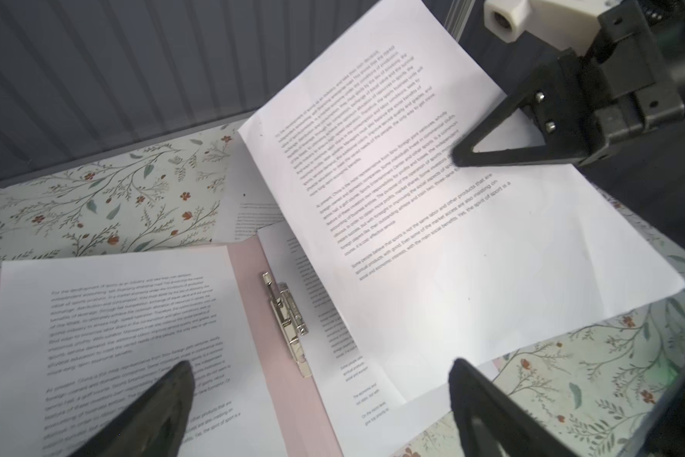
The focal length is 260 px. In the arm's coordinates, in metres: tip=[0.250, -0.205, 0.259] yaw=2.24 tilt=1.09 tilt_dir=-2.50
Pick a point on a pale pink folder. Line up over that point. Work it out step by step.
Pale pink folder: at (306, 429)
Where the gripper would land: (308, 410)
Error right in the image ≈ -0.002 m
Error up in the image ≈ -0.016 m
Image right, in the arm's axes = (cos(yaw), sin(yaw)) = (cos(2.24), sin(2.24)) = (-0.620, 0.784)
Image up, in the arm's axes = (-sin(yaw), cos(yaw)) = (-0.784, -0.620)
Move = error right × image right + error up × image up = -0.002 × (-0.620, 0.784) + (-0.016) × (-0.784, -0.620) = (0.014, 0.008) m
Goal = tip + move = (0.250, -0.205) + (0.014, 0.008) = (0.264, -0.197) m
Distance to move = √(0.014² + 0.008²) = 0.016 m
Lined up to begin with (within 0.02 m)? 0.016 < 0.02, so yes
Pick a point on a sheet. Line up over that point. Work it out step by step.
Sheet: at (462, 262)
Where the gripper would land: (308, 410)
Error right in the image ≈ 0.119 m
Error up in the image ≈ 0.084 m
Image right, in the arm's axes = (cos(yaw), sin(yaw)) = (cos(2.24), sin(2.24)) = (-0.620, 0.784)
Image up, in the arm's axes = (-sin(yaw), cos(yaw)) = (-0.784, -0.620)
Move = error right × image right + error up × image up = 0.119 × (-0.620, 0.784) + 0.084 × (-0.784, -0.620) = (-0.140, 0.041) m
Goal = tip + move = (0.250, -0.205) + (-0.140, 0.041) = (0.110, -0.164) m
Distance to move = √((-0.140)² + 0.041²) = 0.146 m
Lined up to begin with (within 0.02 m)? 0.146 ≥ 0.02, so no
